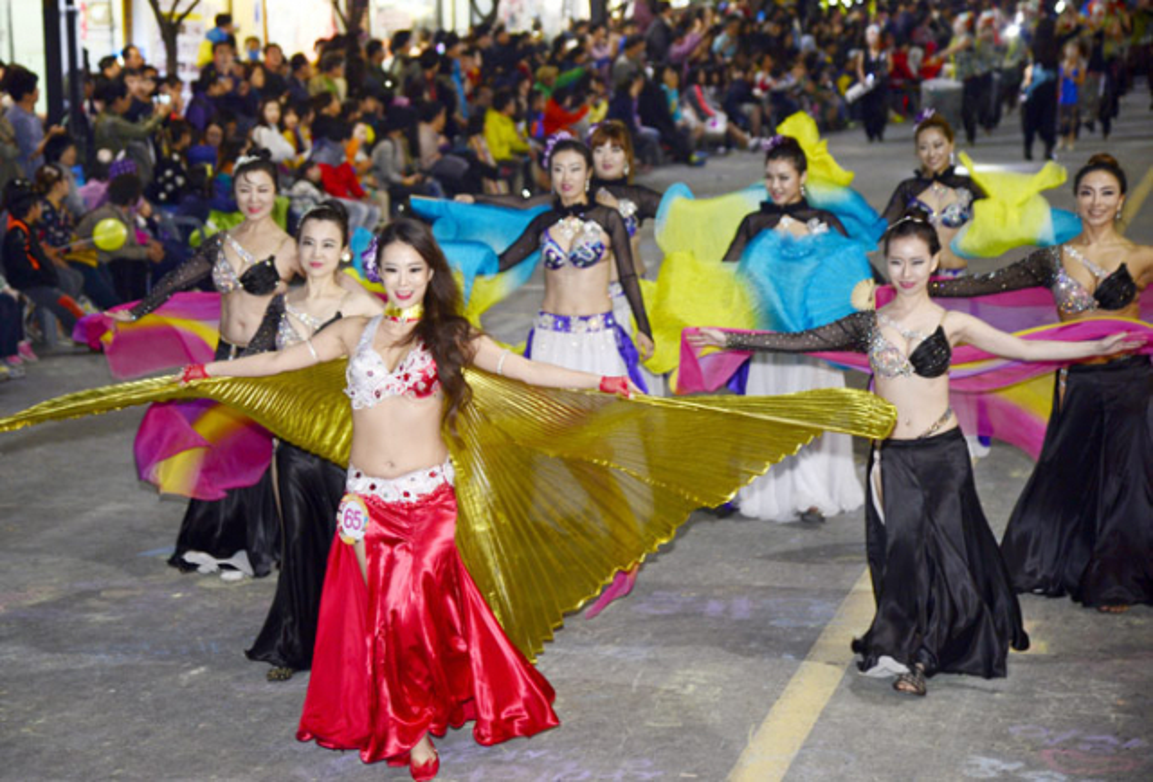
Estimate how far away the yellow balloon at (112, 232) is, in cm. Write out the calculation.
Endpoints: (91, 234), (128, 234)
Real size: about 30.6 cm
Size in pixels = 128 - 91 = 37 px
Focal length: about 1630 px
Distance from the camera = focal length * real size / size in pixels = 1630 * 30.6 / 37 = 1348.1 cm
